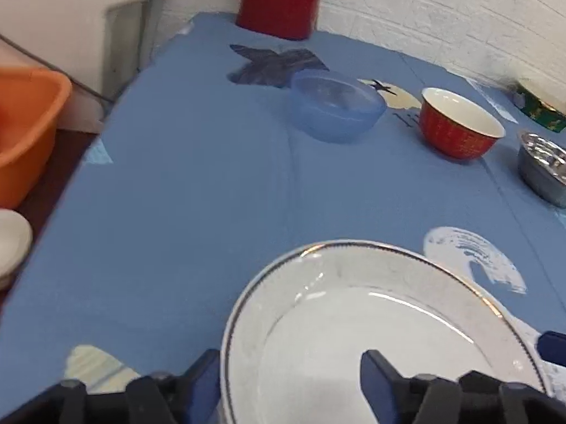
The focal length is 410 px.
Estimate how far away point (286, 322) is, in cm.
20.4
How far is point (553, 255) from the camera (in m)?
0.38
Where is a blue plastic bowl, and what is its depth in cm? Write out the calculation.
Position in the image: (318, 111)
Endpoints: (290, 92), (375, 123)
Size in pixels = sqrt((375 - 290)^2 + (123 - 92)^2) = 90 px
True size ≈ 8.8 cm
Depth = focal length * true size / size in pixels = 410 * 8.8 / 90 = 40.1 cm
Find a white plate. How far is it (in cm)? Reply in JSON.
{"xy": [327, 303], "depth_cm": 22.0}
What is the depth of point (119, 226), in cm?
25.6
